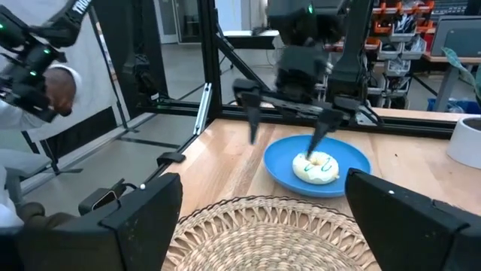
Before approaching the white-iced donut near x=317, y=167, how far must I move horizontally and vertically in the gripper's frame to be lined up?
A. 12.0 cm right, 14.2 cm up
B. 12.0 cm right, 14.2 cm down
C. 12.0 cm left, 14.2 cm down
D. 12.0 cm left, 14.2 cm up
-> B
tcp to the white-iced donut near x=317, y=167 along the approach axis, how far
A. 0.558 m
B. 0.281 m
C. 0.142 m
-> B
